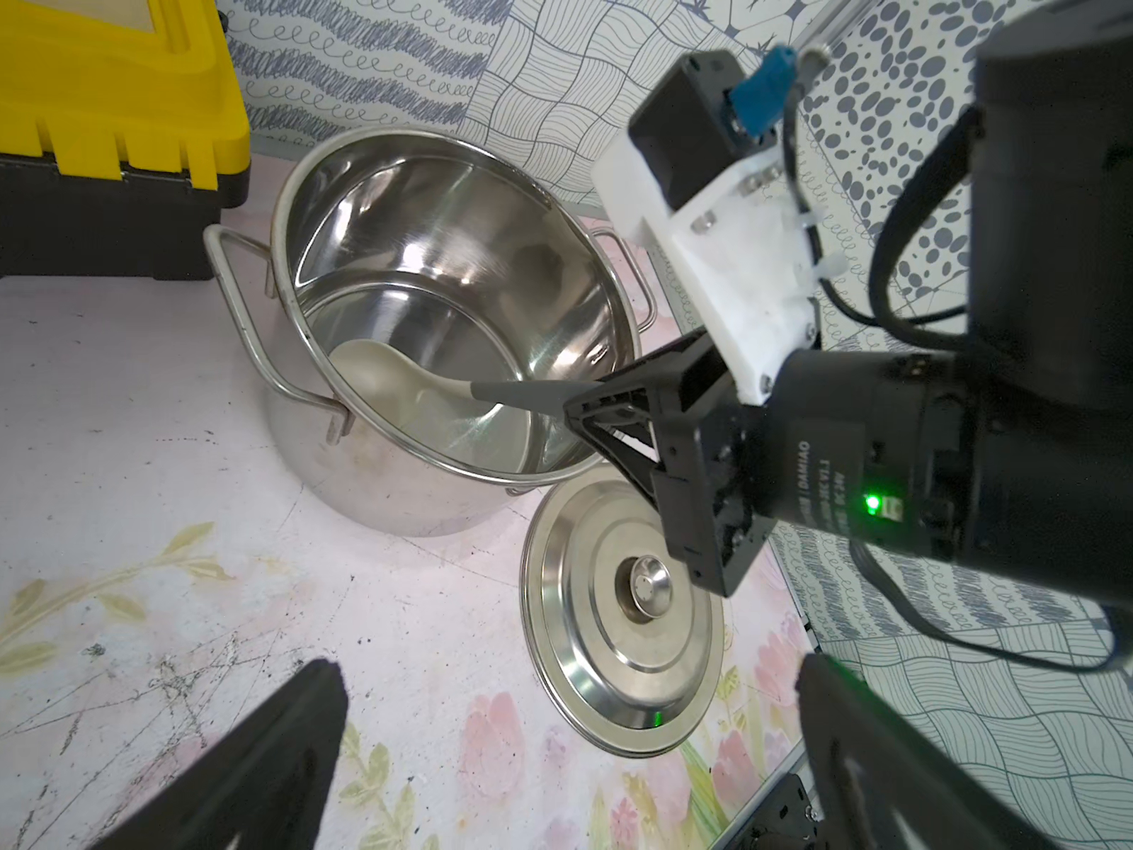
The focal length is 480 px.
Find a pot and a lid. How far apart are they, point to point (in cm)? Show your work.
Pot: at (425, 252), depth ≈ 46.0 cm
Lid: at (624, 630), depth ≈ 46.4 cm
Difference across the image ≈ 39.3 cm
Depth difference = 46.4 − 46.0 = 0.4 cm
Straight-line distance = √(difference across the image² + depth difference²) = √(39.3² + 0.4²) = 39.3 cm
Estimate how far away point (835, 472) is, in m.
0.136
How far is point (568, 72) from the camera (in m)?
0.549
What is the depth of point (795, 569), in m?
0.730
